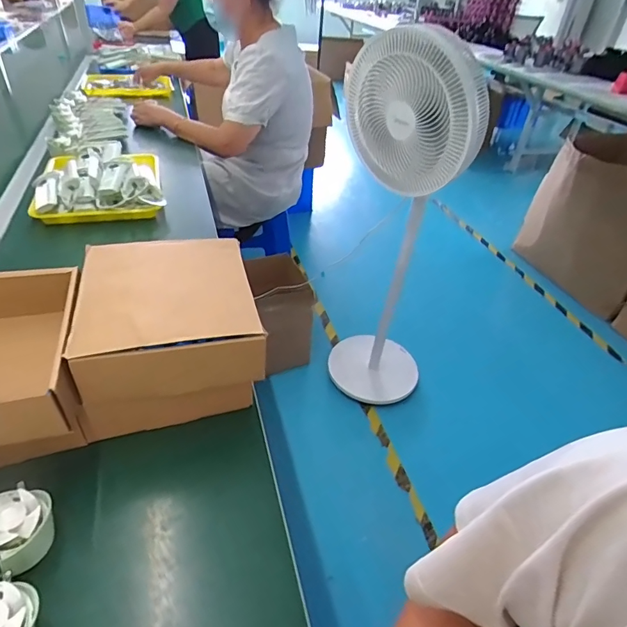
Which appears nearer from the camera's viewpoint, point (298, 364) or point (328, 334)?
point (298, 364)

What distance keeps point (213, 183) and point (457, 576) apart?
151.1 centimetres

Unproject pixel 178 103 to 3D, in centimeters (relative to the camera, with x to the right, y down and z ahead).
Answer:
(-54.2, -84.2, 172.3)

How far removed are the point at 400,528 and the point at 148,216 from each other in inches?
40.82

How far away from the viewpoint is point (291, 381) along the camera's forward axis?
5.000 ft

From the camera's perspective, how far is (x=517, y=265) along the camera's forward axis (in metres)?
2.350

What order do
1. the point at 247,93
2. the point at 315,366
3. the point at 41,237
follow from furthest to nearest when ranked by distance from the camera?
1. the point at 315,366
2. the point at 247,93
3. the point at 41,237

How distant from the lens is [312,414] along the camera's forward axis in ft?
4.719

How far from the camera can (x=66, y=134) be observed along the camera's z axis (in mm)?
1157

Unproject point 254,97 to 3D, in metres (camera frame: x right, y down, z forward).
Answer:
(-0.175, -0.638, 1.270)

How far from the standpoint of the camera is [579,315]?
6.746 feet

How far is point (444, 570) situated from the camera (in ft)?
0.896

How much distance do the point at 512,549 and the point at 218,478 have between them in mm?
389

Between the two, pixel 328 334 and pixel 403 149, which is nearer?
pixel 403 149

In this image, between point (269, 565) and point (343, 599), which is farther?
point (343, 599)

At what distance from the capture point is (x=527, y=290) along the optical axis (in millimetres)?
2087

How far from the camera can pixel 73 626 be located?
1.189 feet

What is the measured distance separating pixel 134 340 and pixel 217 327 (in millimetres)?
82

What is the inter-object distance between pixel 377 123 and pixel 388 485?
990 millimetres

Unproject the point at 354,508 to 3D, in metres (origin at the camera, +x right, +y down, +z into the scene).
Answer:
(0.118, 0.555, 1.225)

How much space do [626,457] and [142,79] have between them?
79.74 inches

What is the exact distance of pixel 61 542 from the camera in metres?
0.410

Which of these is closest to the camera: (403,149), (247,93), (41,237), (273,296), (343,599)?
(41,237)
